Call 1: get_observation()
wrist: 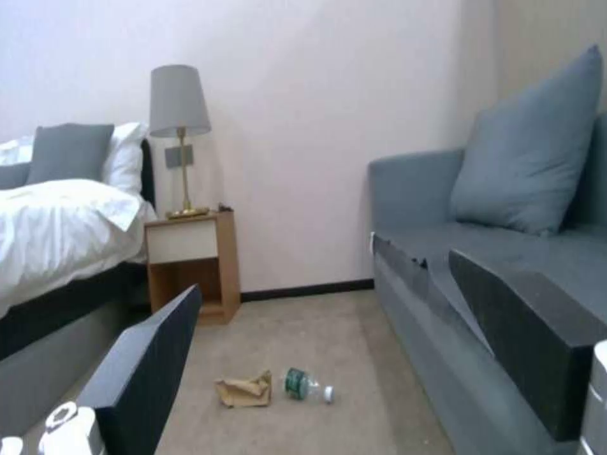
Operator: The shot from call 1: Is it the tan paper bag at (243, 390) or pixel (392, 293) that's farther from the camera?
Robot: Pixel (392, 293).
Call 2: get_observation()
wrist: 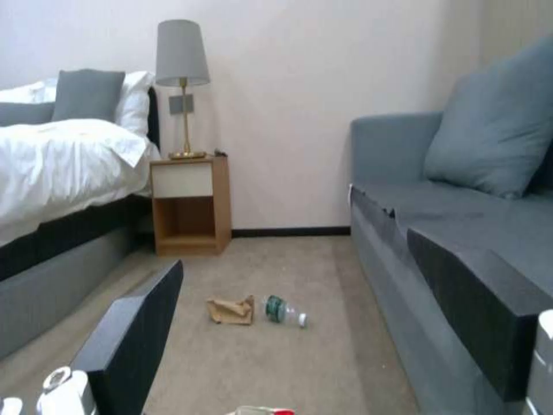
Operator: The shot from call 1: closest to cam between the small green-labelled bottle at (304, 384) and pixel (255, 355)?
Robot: The small green-labelled bottle at (304, 384).
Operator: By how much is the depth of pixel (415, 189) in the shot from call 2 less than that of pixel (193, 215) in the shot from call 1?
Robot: 0.41 m.
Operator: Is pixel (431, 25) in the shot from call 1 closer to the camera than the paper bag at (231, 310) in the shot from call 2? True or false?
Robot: False.
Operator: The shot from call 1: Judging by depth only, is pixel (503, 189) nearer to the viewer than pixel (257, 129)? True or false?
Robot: True.
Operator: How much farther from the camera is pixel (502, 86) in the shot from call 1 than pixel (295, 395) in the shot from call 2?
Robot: 1.00 m.
